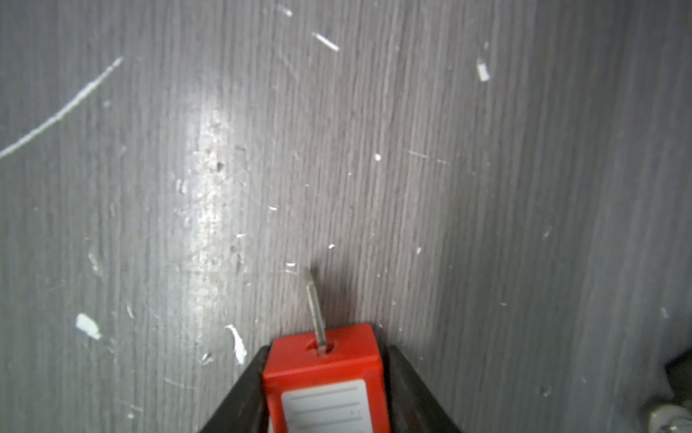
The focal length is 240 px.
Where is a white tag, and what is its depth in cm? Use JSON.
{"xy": [330, 408], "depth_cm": 7.6}
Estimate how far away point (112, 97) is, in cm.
8.9
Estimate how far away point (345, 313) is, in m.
0.10
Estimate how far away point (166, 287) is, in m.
0.10
